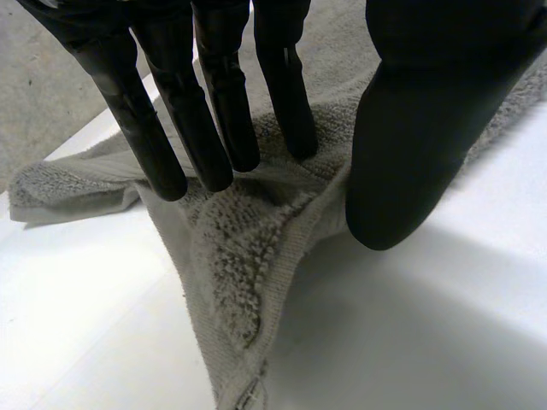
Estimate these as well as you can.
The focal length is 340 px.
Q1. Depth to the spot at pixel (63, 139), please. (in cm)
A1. About 59 cm

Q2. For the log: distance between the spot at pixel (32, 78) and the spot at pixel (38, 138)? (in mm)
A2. About 98 mm

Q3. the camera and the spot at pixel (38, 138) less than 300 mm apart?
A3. Nope

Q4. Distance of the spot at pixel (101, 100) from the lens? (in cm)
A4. About 61 cm

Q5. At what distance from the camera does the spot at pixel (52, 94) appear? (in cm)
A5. About 56 cm

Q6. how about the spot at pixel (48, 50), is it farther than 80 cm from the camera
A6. Nope

